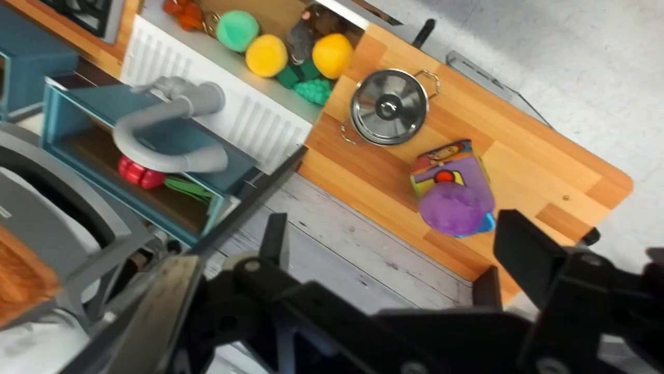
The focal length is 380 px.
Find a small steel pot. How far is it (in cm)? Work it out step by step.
Position in the image: (390, 99)
Opposite edges: (370, 142), (406, 73)
Apparent span = sqrt((406 - 370)^2 + (142 - 73)^2) = 78 px
Physical span ≈ 10.4 cm
Distance from the camera = focal length * physical span / apparent span = 380 * 10.4 / 78 = 50.7 cm
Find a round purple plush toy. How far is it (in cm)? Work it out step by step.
Position in the image: (450, 209)
Opposite edges: (424, 195), (480, 223)
Apparent span = sqrt((480 - 424)^2 + (223 - 195)^2) = 63 px
Physical span ≈ 6.9 cm
Distance from the camera = focal length * physical span / apparent span = 380 * 6.9 / 63 = 41.6 cm
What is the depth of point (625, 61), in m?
0.90
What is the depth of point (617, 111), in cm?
94.4
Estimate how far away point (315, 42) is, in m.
0.62
